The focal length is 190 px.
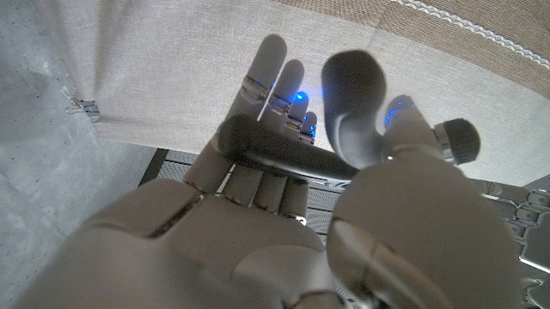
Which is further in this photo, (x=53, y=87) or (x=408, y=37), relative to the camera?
(x=53, y=87)

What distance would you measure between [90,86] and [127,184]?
72.4cm

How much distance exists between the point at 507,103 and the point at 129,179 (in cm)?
159.5

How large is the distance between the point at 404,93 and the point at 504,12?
20.6cm

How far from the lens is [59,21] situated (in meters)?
0.417

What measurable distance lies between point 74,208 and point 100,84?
0.499 metres

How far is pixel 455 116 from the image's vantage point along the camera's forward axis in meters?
0.547

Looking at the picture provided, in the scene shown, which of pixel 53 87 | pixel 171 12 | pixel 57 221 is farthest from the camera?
pixel 57 221

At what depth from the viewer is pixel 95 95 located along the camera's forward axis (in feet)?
1.795

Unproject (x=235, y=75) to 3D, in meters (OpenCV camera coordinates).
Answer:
(-0.110, -0.204, 0.492)

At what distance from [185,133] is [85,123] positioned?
1.334ft

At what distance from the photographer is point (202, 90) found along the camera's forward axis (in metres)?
0.522

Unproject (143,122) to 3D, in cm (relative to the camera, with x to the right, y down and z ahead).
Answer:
(-42.0, -11.3, 59.9)

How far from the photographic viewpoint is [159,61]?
0.475 metres

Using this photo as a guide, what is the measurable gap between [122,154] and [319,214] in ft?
4.028

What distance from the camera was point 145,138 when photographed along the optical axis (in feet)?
2.088

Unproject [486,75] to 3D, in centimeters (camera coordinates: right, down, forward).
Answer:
(51.0, -19.5, 47.1)

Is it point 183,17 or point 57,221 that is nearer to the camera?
point 183,17

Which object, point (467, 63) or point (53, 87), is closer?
point (467, 63)

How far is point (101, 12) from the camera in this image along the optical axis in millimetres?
411

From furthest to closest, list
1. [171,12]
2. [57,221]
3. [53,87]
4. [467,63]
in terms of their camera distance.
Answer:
[57,221], [53,87], [467,63], [171,12]

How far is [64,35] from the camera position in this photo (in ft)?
1.439

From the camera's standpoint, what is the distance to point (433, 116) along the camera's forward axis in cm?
54.8
